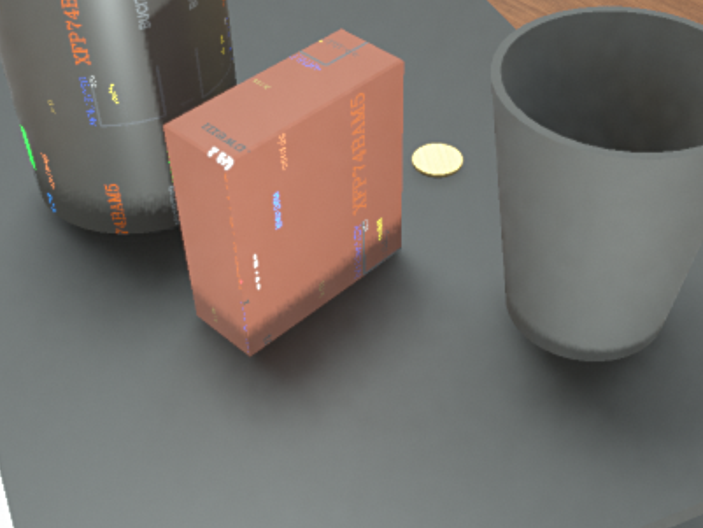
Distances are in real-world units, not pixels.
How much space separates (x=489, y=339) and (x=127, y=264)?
0.140m

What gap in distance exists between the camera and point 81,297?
0.397m

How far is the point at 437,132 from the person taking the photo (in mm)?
467

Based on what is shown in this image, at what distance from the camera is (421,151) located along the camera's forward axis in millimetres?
454

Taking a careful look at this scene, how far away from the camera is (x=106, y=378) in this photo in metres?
0.368

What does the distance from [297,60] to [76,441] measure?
143mm

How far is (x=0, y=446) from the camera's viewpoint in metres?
0.347

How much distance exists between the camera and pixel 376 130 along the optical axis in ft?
1.190

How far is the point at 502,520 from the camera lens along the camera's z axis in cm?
32.2

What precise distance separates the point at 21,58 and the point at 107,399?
11.9 cm

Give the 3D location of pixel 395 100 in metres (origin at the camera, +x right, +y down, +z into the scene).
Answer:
(0.015, -0.054, 0.362)

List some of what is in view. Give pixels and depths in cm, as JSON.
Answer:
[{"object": "box", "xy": [290, 186], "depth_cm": 34.3}, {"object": "cup", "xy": [607, 207], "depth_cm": 31.1}, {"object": "coin", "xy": [437, 160], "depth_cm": 44.9}]

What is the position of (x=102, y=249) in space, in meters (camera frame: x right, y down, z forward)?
(-0.096, -0.005, 0.416)

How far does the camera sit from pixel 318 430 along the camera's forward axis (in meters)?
0.349
